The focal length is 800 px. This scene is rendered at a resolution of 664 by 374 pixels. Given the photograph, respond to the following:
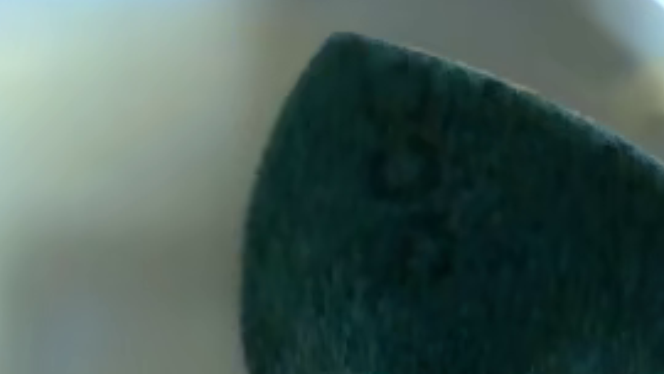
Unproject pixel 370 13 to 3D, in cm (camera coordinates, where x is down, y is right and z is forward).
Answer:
(-2.6, 0.6, 12.4)

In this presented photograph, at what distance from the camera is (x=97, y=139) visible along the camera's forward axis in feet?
0.39

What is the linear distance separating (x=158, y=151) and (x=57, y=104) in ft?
0.05

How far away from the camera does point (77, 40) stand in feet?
0.39

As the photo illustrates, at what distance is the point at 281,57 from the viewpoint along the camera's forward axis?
122mm

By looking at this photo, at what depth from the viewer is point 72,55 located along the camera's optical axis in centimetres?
11.7

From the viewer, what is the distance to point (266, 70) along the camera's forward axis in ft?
0.40

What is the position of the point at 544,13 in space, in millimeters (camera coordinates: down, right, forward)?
(-27, 34, 126)

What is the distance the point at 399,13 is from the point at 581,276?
5.2cm

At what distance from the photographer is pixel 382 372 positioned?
8.8 centimetres

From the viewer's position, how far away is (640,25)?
12.7 centimetres

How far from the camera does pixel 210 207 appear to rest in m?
0.12

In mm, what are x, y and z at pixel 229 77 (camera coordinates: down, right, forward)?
(-16, -15, 121)

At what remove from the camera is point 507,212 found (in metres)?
0.09
